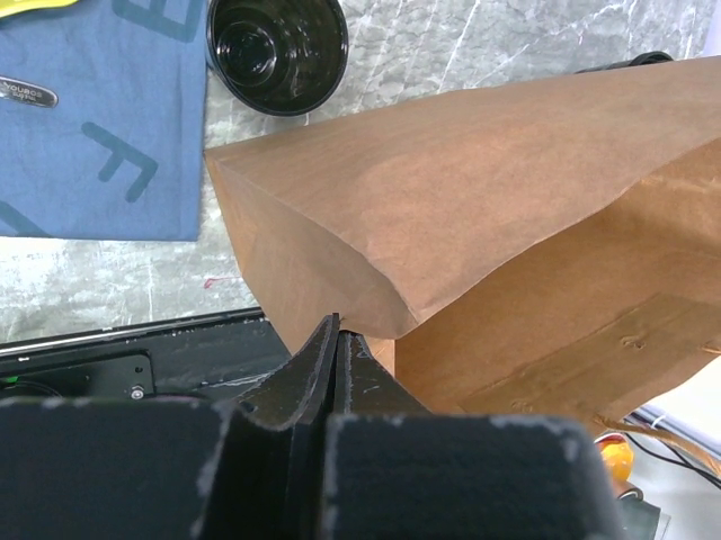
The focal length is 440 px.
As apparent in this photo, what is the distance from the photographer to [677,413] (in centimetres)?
74.6

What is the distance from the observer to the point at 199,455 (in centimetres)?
3.2

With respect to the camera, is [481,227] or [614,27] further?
[614,27]

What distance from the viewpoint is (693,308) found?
26.6 cm

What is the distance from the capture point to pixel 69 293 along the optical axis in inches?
13.81

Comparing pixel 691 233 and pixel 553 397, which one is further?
pixel 691 233

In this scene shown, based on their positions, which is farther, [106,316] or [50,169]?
[106,316]

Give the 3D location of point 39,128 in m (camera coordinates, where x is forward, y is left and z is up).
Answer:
(0.303, 0.222, 0.100)

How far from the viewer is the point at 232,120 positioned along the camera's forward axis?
0.365 metres

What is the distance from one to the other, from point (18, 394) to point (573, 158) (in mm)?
404

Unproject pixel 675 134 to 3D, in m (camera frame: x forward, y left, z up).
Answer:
(0.161, -0.117, 0.051)

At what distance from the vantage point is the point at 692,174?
269mm

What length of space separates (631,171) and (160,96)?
0.320 m

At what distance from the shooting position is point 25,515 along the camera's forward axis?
29 mm

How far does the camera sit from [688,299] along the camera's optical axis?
0.273 metres

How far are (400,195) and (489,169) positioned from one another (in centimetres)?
3.5

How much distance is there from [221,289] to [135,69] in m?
0.191

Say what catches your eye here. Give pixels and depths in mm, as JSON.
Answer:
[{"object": "bag", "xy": [484, 203], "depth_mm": 146}, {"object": "black cup", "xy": [276, 51], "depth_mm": 353}]
